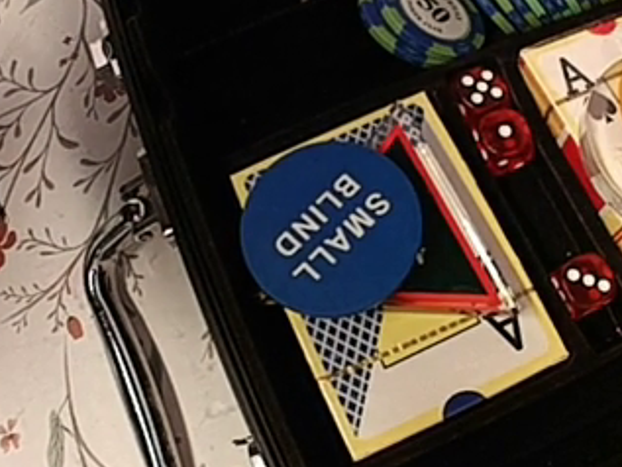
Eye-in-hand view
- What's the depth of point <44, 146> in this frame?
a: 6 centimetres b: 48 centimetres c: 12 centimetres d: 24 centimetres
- d
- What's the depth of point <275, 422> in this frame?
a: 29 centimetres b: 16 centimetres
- b
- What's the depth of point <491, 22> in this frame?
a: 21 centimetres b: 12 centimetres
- a
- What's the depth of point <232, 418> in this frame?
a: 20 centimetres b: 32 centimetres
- a
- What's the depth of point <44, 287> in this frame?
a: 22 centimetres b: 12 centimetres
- a
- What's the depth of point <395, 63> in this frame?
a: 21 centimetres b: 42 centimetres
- a
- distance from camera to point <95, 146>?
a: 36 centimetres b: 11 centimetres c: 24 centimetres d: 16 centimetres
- c
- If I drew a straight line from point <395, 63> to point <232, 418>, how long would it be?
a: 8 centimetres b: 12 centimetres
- b
